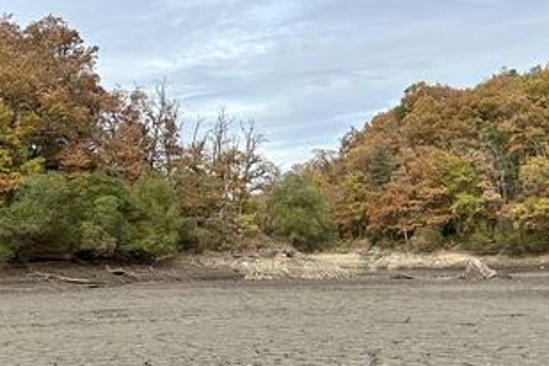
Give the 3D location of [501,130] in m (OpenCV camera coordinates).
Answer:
(16.29, -3.70, 56.88)

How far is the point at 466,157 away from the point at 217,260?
2484cm

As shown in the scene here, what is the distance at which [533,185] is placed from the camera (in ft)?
163

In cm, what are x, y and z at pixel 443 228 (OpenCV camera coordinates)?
(1254, 344, 5820)

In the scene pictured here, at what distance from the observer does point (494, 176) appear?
55.4 meters

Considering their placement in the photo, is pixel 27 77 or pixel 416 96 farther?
pixel 416 96

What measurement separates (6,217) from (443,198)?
3605cm

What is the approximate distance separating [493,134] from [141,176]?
104 ft

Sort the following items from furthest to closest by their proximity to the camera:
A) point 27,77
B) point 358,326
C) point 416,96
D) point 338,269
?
point 416,96 > point 338,269 > point 27,77 > point 358,326

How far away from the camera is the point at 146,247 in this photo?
105 feet

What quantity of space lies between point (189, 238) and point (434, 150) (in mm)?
25679

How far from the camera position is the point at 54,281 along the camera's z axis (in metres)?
26.4

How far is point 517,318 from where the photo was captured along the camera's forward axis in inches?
540

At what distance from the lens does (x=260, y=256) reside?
39.3 meters

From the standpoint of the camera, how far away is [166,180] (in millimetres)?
36817

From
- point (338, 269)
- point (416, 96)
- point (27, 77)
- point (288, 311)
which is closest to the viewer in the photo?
point (288, 311)

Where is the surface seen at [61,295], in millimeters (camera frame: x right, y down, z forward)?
(-5778, 3058, 20185)

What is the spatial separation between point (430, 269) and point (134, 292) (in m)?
28.3

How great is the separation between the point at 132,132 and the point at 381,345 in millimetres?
31258

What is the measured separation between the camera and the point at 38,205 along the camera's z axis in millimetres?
27573

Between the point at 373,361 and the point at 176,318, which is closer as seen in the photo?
the point at 373,361

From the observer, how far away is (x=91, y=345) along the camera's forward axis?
9.89 m

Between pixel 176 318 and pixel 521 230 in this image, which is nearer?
pixel 176 318
